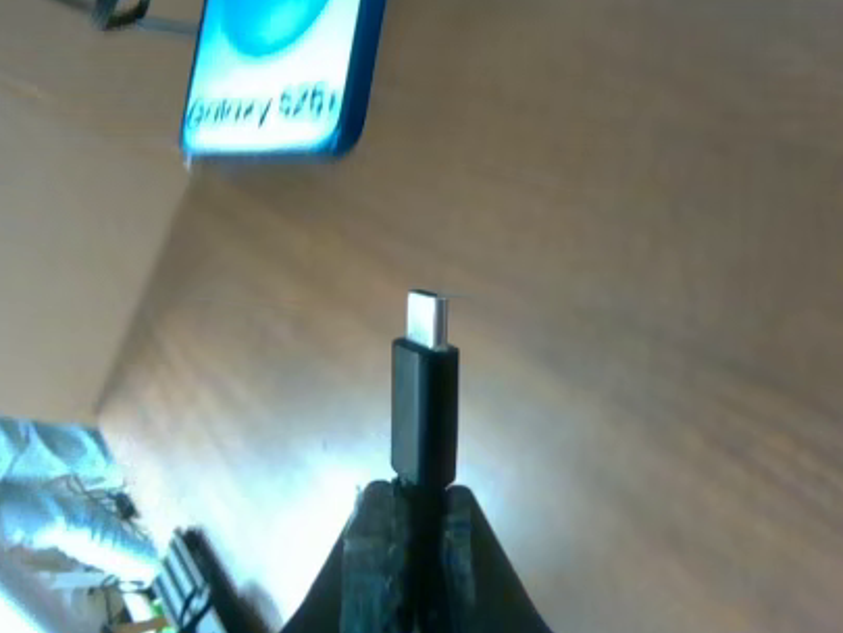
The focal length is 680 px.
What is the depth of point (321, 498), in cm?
54.4
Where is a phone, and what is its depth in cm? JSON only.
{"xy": [284, 23], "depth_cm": 18.8}
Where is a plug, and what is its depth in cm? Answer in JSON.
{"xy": [425, 388], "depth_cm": 9.0}
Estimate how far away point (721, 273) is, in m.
0.362
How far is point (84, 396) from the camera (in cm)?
93.6
